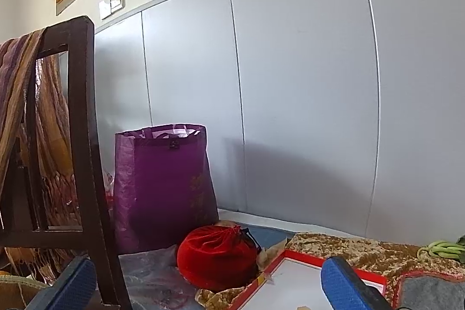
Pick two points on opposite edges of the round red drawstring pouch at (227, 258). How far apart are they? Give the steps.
Physical span: about 16.9 cm
Endpoints: (177, 258), (256, 258)
Apparent span = 256 - 177 = 79 px
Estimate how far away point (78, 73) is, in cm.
35.9
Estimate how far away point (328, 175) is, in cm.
67.3
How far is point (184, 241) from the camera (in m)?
0.580
